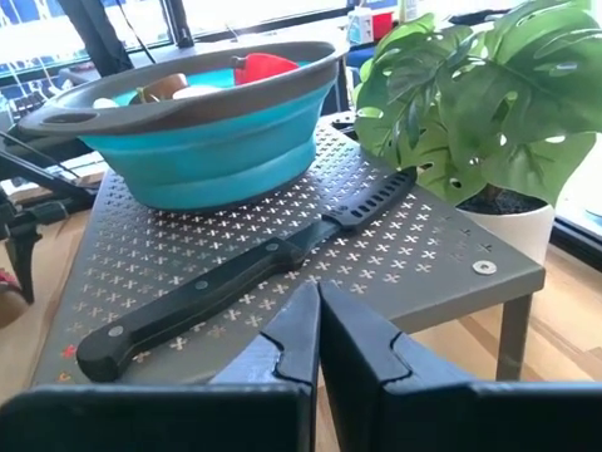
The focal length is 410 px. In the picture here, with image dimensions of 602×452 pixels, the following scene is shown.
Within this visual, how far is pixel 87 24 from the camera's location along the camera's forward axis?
1.727ft

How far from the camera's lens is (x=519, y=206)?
1.041ft

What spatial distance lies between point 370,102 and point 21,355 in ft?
1.28

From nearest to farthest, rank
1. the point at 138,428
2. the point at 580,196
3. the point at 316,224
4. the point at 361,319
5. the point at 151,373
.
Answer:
the point at 138,428 < the point at 361,319 < the point at 151,373 < the point at 316,224 < the point at 580,196

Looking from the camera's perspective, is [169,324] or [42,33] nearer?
[169,324]

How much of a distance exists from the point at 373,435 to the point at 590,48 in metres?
0.24

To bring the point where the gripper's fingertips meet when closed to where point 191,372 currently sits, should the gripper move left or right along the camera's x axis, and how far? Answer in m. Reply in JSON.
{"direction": "left", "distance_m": 0.048}

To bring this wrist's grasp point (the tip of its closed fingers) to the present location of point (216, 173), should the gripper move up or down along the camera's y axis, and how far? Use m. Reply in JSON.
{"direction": "up", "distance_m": 0.049}

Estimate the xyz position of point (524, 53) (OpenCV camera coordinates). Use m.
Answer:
(0.129, -0.100, 0.239)

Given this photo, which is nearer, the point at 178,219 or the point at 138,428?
the point at 138,428

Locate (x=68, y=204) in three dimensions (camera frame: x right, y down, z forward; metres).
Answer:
(-0.380, -0.036, 0.645)

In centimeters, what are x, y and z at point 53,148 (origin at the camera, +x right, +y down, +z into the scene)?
(-53.3, -16.6, 84.7)

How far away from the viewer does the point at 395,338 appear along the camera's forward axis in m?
0.07

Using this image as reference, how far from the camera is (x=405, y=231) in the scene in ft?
0.71

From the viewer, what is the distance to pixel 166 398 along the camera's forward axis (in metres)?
0.03

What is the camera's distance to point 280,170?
0.26 m

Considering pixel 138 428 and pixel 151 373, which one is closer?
pixel 138 428

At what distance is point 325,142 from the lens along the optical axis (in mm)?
351

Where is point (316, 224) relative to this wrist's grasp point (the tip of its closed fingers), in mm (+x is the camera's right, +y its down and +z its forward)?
(2, -20, 112)

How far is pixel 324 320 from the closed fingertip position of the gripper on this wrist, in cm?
2.4

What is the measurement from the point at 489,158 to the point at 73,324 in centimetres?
24.4

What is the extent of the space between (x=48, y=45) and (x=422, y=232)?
12.060 ft

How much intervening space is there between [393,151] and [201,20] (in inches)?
133.09

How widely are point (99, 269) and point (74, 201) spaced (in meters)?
0.50

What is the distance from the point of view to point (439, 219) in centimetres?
22.2

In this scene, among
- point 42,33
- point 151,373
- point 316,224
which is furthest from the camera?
point 42,33

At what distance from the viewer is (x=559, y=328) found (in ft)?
1.04
